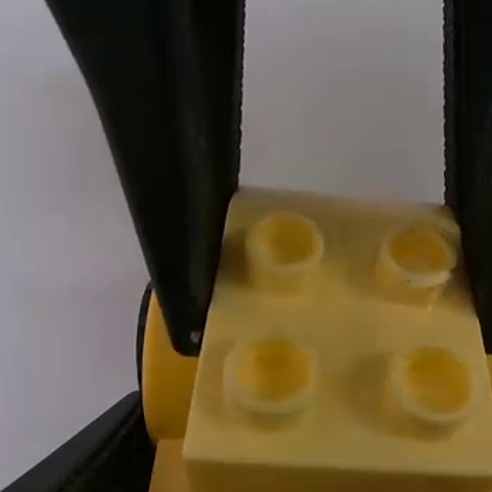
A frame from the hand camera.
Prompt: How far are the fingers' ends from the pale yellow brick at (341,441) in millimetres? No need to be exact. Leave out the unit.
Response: 35

